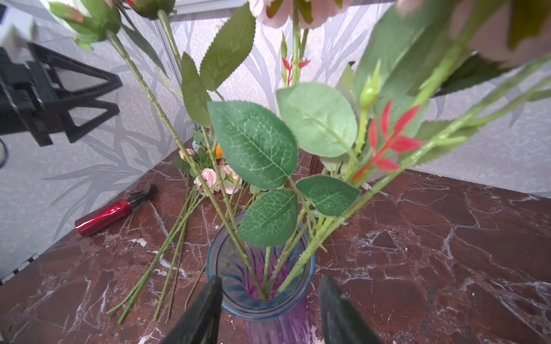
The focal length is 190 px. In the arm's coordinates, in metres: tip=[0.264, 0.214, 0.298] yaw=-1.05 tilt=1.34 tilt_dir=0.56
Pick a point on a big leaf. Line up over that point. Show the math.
Big leaf: pixel (257, 141)
Going straight down, the gripper lands: below the picture
Gap right in the picture ≈ 0.002 m
Gap up in the picture ≈ 0.046 m
Picture right, in the arm's axes = (cos(yaw), sin(yaw)) = (cos(-1.05), sin(-1.05)) = (0.498, -0.867)
Picture up, in the arm's axes = (-sin(yaw), cos(yaw)) = (0.867, 0.498)
Move = gap right * picture right + gap up * picture up = 0.002 * (0.498, -0.867) + 0.046 * (0.867, 0.498) = (0.041, 0.021) m
New position = tip + move = (0.264, 0.214) + (0.041, 0.021) = (0.305, 0.235) m
Distance to move = sqrt(0.041^2 + 0.021^2) = 0.046 m
Lined up already (within 0.02 m)? 0.046 >= 0.02, so no
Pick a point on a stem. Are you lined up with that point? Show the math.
Stem: pixel (161, 13)
Going straight down, the gripper lands: below the picture
Gap right in the picture ≈ -0.074 m
Gap up in the picture ≈ 0.168 m
Picture right, in the arm's axes = (cos(yaw), sin(yaw)) = (cos(-1.05), sin(-1.05)) = (0.498, -0.867)
Picture up, in the arm's axes = (-sin(yaw), cos(yaw)) = (0.867, 0.498)
Move = gap right * picture right + gap up * picture up = -0.074 * (0.498, -0.867) + 0.168 * (0.867, 0.498) = (0.109, 0.148) m
New position = tip + move = (0.264, 0.214) + (0.109, 0.148) = (0.373, 0.362) m
Distance to move = sqrt(0.109^2 + 0.148^2) = 0.184 m
Lined up (within 0.02 m)? 0.184 >= 0.02, so no
